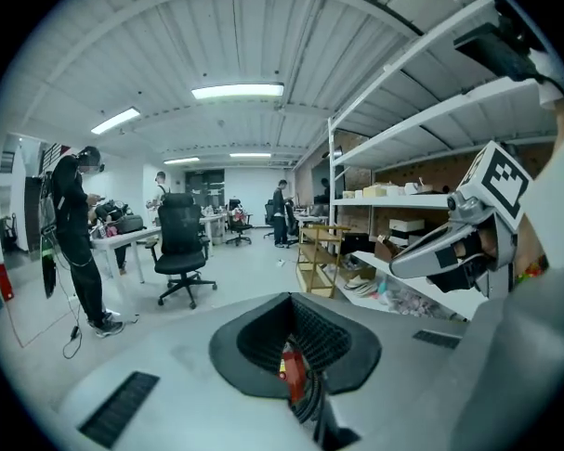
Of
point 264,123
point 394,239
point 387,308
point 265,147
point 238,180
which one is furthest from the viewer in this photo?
point 238,180

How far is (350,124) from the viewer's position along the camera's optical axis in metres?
1.20

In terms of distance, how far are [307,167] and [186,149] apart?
3838 millimetres

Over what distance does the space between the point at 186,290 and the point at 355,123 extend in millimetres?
2642

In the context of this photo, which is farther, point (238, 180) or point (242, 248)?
point (238, 180)

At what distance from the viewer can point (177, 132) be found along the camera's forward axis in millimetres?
2556

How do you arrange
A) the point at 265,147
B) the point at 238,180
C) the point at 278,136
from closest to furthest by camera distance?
1. the point at 278,136
2. the point at 265,147
3. the point at 238,180

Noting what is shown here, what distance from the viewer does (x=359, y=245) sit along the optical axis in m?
1.10

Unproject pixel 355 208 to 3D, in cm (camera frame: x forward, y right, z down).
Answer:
(199.6, 112.4, -26.5)

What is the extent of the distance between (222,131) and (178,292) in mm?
3458

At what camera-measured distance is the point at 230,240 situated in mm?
3469

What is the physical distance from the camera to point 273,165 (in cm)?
514.0

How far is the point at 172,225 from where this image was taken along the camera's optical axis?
1.41 m

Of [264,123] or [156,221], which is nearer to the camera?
[156,221]

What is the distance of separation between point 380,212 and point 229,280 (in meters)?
2.10

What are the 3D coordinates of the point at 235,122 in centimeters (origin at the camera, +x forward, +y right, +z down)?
(259.3, -102.9, -225.0)

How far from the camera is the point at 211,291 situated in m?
1.45

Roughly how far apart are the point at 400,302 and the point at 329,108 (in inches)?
123.96

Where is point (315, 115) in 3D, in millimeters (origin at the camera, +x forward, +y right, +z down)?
(2136, 590, -2011)

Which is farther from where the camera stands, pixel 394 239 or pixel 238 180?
pixel 238 180

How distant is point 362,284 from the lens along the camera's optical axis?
114.5 cm

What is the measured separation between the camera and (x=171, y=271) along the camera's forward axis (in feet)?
3.47

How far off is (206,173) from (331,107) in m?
4.92
